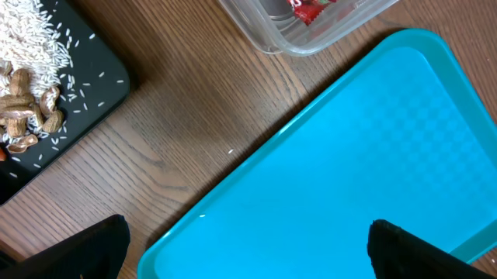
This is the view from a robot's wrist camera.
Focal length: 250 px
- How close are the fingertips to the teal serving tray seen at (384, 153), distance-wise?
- 239 millimeters
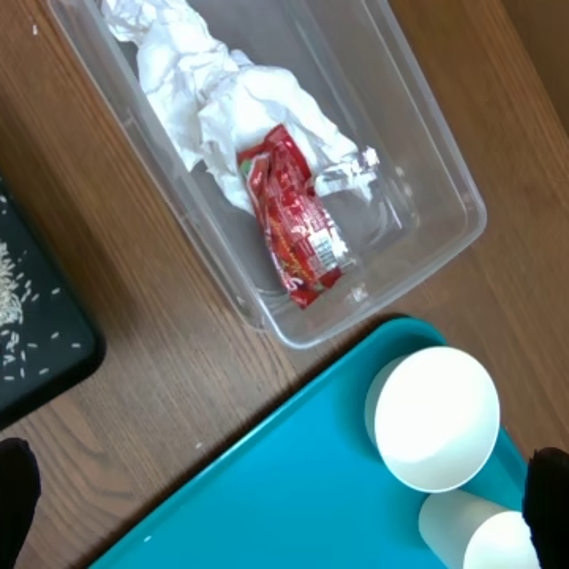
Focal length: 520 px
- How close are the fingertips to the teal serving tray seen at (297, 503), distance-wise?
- 377 millimeters
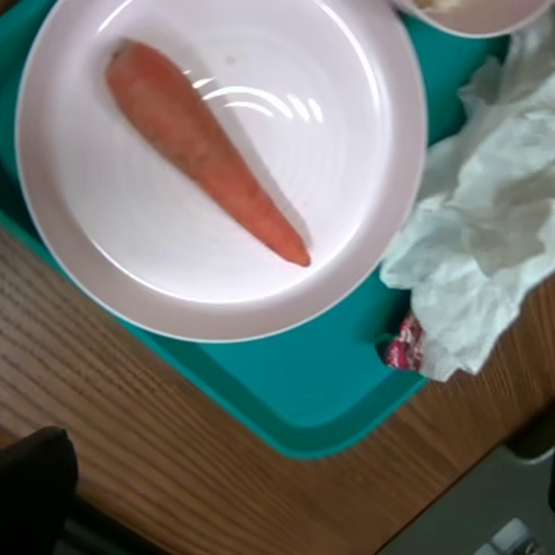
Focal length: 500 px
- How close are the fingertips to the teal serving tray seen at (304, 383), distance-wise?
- 231 millimeters
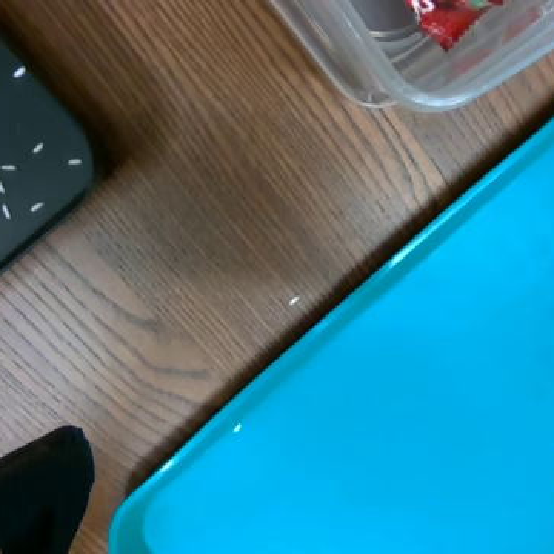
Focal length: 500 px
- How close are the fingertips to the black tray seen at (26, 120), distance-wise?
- 218 millimeters
